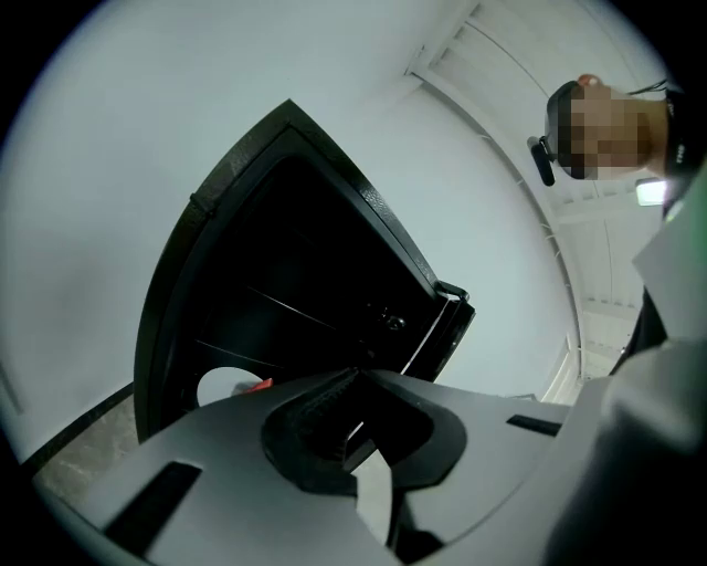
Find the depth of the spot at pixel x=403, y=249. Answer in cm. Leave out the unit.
21.1
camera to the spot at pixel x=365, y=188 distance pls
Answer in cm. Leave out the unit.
15.3
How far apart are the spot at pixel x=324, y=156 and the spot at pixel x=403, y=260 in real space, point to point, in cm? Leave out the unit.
15.6
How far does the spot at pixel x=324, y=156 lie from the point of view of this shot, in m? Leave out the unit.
0.122
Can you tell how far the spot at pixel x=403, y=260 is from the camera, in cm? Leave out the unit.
22.0
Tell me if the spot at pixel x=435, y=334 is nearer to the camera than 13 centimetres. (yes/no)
no
